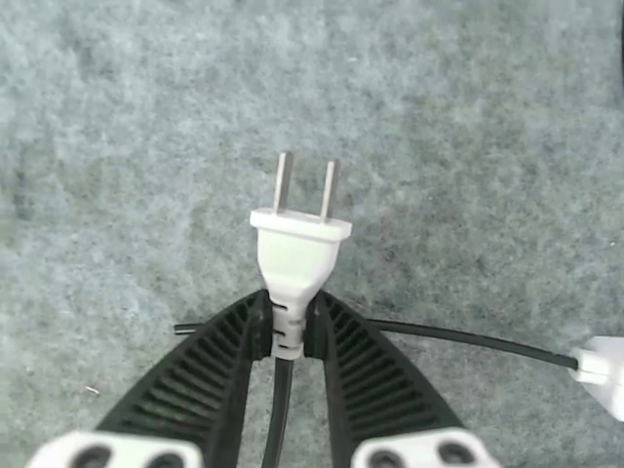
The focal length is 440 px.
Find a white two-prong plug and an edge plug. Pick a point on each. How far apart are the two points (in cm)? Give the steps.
White two-prong plug: pixel (297, 249), depth ≈ 11.2 cm
Edge plug: pixel (604, 370), depth ≈ 13.1 cm
Offset across the image ≈ 9.7 cm
Depth offset = 13.1 − 11.2 = 1.9 cm
Straight-line distance = √(offset across the image² + depth offset²) = √(9.7² + 1.9²) = 9.9 cm
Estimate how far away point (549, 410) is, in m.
0.15
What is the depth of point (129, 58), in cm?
13.6
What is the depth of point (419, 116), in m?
0.14
